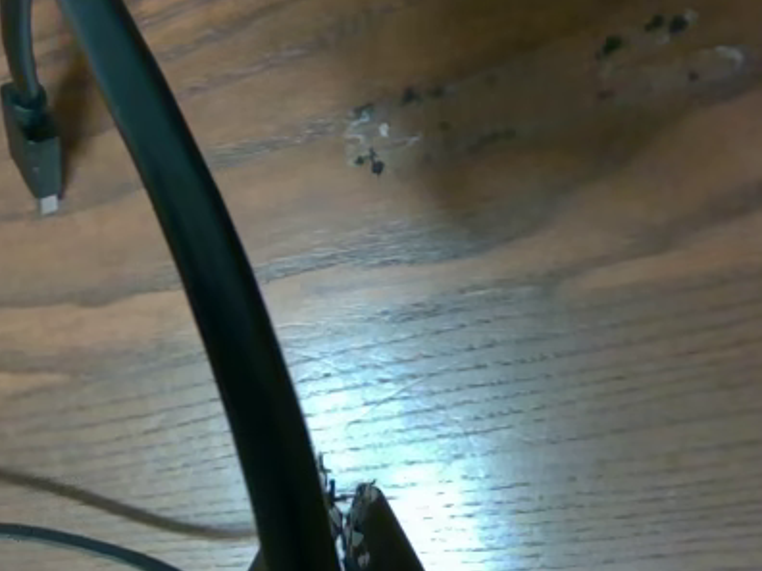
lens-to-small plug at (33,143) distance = 15.3 centimeters
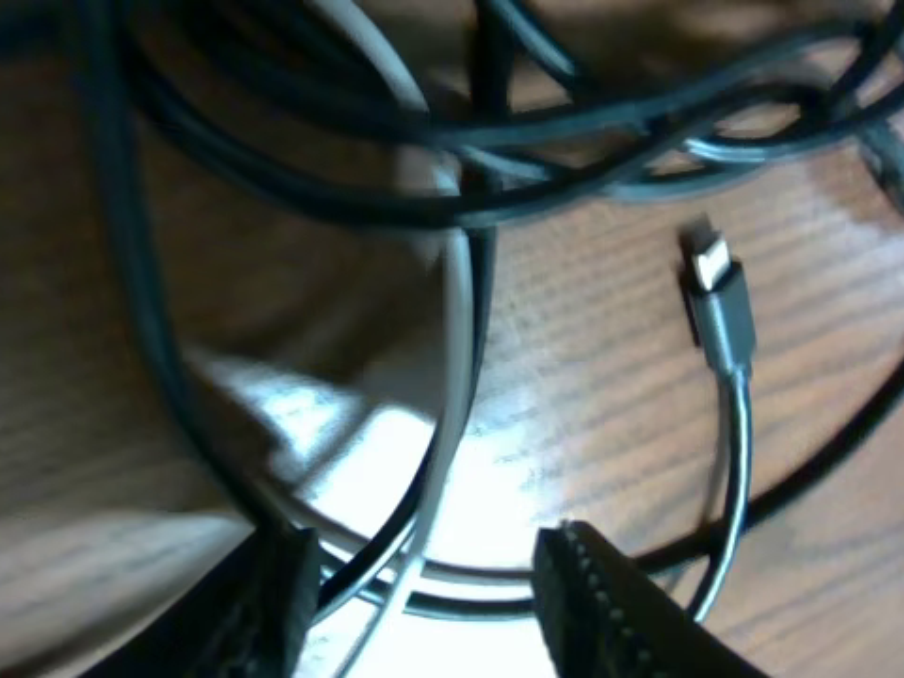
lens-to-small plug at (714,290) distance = 11.8 centimeters
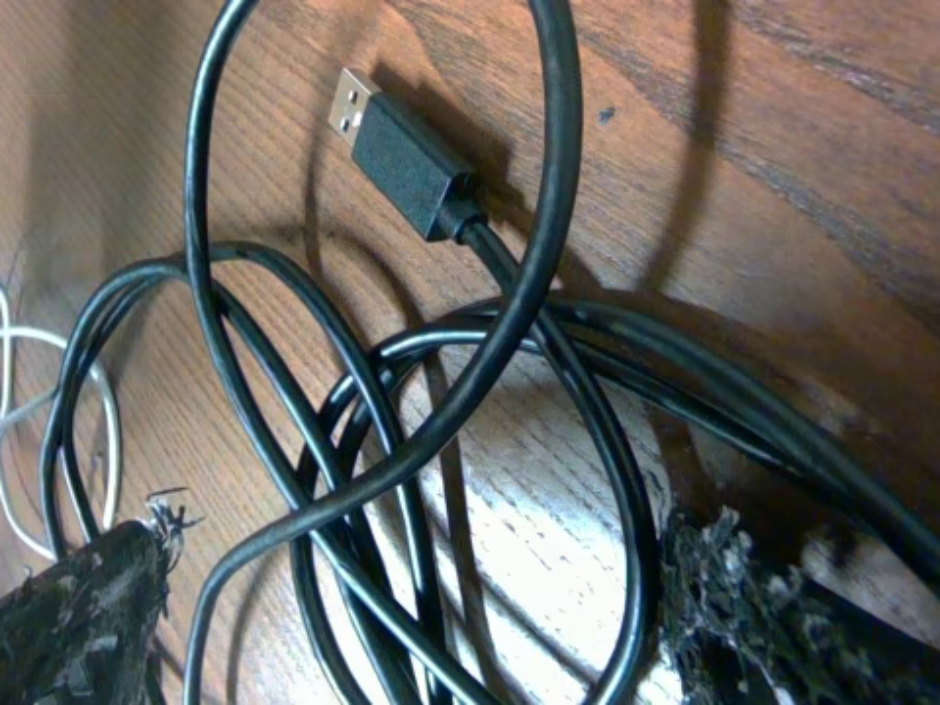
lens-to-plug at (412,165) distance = 11.4 centimeters
